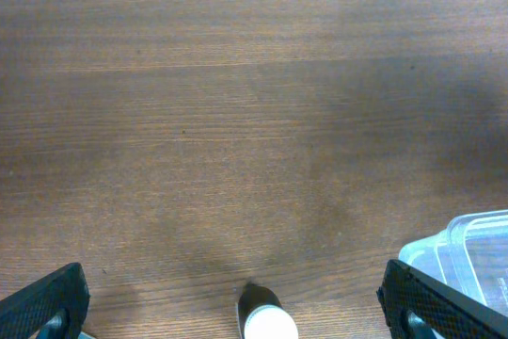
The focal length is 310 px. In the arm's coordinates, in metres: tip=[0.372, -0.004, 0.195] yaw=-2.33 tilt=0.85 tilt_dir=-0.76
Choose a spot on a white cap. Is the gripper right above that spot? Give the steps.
White cap: at (270, 323)
Spot straight below the gripper: (233, 290)
Offset right in the picture ≈ 0.022 m
Offset up in the picture ≈ -0.019 m
Picture right, in the arm's axes = (cos(yaw), sin(yaw)) = (cos(-2.33), sin(-2.33)) = (-0.688, -0.725)
Picture up, in the arm's axes = (-sin(yaw), cos(yaw)) = (0.725, -0.688)
Move = offset right × picture right + offset up × picture up = 0.022 × (-0.688, -0.725) + (-0.019) × (0.725, -0.688) = (-0.029, -0.003) m
Goal = tip + move = (0.372, -0.004) + (-0.029, -0.003) = (0.343, -0.007) m
Length of the move = √((-0.029)² + (-0.003)²) = 0.029 m
Lined up (within 0.02 m)? 0.029 ≥ 0.02, so no
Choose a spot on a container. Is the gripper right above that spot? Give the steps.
Container: at (477, 257)
Spot straight below the gripper: (233, 290)
Offset right in the picture ≈ 0.243 m
Offset up in the picture ≈ 0.033 m
Picture right, in the arm's axes = (cos(yaw), sin(yaw)) = (cos(-2.33), sin(-2.33)) = (-0.688, -0.725)
Picture up, in the arm's axes = (-sin(yaw), cos(yaw)) = (0.725, -0.688)
Move = offset right × picture right + offset up × picture up = 0.243 × (-0.688, -0.725) + 0.033 × (0.725, -0.688) = (-0.143, -0.199) m
Goal = tip + move = (0.372, -0.004) + (-0.143, -0.199) = (0.229, -0.203) m
Length of the move = √((-0.143)² + (-0.199)²) = 0.245 m
Lined up (within 0.02 m)? 0.245 ≥ 0.02, so no
